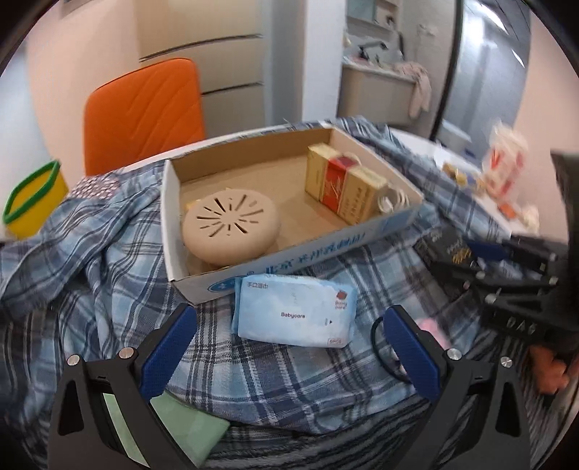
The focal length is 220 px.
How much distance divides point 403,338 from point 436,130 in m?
2.108

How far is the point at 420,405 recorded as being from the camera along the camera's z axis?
10.2 cm

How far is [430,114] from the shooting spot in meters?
1.382

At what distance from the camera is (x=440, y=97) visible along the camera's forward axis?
1.211m

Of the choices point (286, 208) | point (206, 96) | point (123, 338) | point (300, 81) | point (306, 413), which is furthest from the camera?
point (300, 81)

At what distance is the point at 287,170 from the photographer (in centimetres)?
28.4

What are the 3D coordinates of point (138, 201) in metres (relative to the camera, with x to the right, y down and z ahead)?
(-0.197, -0.053, 0.240)

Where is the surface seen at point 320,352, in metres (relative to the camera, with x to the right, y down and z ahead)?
(0.023, 0.079, 0.143)

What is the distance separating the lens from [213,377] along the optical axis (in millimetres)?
123

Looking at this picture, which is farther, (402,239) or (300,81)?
(300,81)

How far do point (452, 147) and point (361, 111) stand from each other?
1298 millimetres

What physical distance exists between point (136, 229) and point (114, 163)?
1.109 ft

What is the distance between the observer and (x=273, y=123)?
1.500 metres

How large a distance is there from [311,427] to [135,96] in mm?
571

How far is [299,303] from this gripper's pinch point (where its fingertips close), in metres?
0.011

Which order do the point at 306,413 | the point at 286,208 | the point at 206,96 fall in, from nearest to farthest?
the point at 306,413 → the point at 286,208 → the point at 206,96

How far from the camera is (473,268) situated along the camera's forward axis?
0.121m

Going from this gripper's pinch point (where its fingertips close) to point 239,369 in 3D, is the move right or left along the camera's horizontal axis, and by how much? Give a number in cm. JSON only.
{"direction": "left", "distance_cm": 3.4}

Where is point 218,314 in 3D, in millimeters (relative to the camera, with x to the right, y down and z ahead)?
(-54, 56, 159)

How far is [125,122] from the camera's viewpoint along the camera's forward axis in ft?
1.102

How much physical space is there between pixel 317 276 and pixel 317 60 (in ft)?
3.970

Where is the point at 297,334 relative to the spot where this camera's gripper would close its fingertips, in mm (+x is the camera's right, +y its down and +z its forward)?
(6, 24, 0)

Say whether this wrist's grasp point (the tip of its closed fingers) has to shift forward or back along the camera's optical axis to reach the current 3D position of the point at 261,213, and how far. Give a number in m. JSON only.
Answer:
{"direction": "forward", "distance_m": 0.044}

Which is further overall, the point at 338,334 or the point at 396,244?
the point at 396,244

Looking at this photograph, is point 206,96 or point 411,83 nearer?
point 206,96

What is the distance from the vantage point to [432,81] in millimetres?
1178

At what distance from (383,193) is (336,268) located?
0.082m
